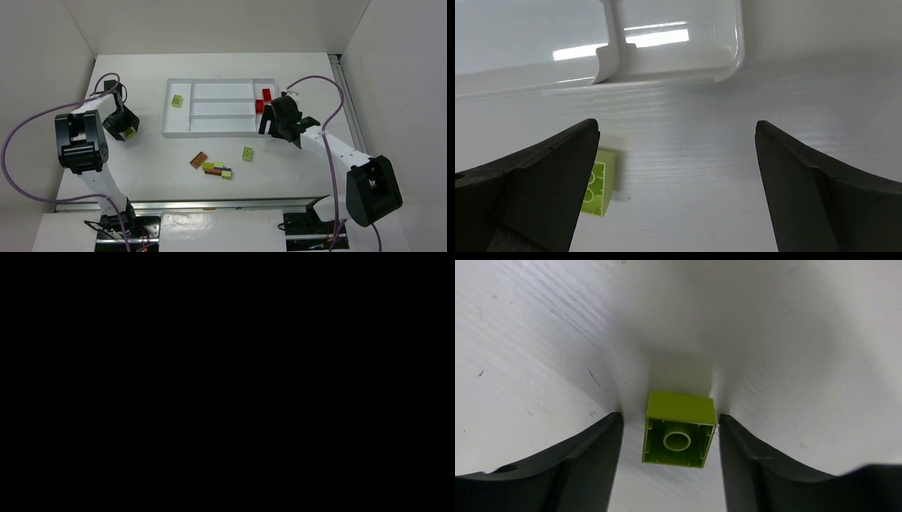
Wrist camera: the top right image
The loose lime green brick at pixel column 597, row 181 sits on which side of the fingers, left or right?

left

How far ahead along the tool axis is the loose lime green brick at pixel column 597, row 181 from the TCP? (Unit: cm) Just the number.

1

